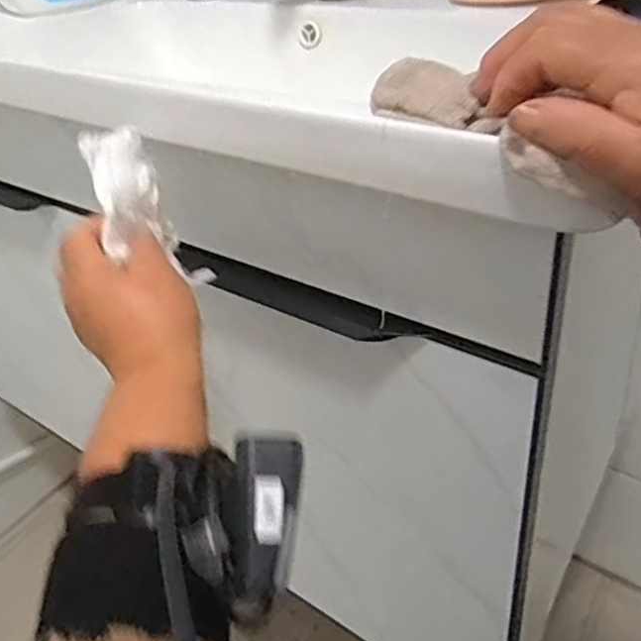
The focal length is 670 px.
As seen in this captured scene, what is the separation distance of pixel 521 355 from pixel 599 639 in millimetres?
730

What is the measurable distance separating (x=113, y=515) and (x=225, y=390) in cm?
29.5

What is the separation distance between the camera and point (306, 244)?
1.485 ft

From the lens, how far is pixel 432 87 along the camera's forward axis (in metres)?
0.34

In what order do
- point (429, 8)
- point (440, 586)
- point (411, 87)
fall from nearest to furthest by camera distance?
1. point (411, 87)
2. point (440, 586)
3. point (429, 8)

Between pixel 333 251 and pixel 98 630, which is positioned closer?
pixel 98 630

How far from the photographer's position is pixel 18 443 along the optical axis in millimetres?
1101

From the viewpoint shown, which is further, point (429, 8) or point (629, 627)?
point (629, 627)

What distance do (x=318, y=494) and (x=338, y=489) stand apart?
0.03m

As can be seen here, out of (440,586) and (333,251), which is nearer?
(333,251)

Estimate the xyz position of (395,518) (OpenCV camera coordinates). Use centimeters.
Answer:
(5.7, 14.9, 56.4)

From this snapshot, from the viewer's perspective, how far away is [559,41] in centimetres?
27.8

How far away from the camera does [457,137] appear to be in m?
0.31

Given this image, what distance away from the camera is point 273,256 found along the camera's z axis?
1.568ft

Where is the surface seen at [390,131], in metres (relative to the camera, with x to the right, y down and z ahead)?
(0.035, -0.094, 0.325)

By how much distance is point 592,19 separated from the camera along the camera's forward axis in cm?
28.4

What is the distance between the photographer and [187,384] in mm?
355

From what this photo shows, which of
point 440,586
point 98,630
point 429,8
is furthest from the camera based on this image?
point 429,8

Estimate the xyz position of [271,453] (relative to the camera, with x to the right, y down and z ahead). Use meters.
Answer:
(-0.024, 0.061, 0.338)

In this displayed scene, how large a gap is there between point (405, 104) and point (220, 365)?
1.035ft

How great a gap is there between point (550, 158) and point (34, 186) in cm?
50.4

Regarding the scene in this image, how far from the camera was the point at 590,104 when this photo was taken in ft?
0.89

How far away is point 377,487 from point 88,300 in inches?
11.44
